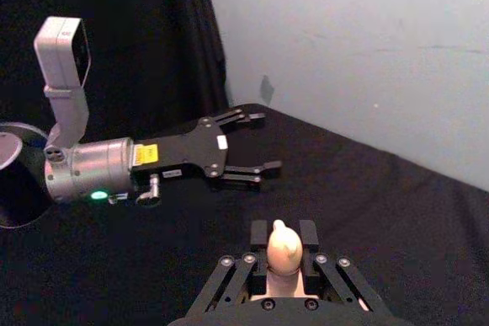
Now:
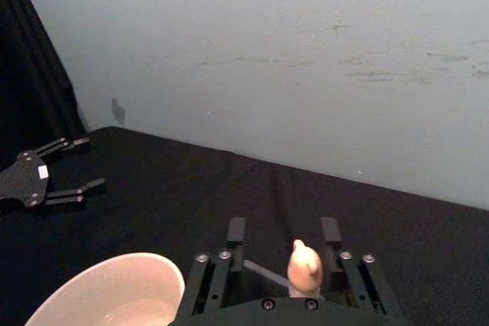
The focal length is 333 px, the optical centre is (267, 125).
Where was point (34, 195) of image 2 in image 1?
[214, 165]
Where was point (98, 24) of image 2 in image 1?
out of view
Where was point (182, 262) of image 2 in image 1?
hidden
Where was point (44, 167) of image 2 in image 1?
[223, 137]
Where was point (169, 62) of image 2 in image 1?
[339, 44]
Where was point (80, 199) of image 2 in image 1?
[257, 179]
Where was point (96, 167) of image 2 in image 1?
[244, 142]
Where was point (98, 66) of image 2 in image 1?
[256, 42]
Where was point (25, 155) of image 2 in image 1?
[205, 121]
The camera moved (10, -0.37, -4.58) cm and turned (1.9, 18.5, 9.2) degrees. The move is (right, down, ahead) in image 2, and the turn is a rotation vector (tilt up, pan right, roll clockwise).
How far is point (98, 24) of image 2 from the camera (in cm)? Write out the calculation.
Match in image 1: out of view, so can't triangulate
Depth ~ 70.5 cm
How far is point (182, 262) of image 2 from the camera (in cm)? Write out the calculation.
Match in image 1: hidden, so can't triangulate
Depth ~ 39.1 cm
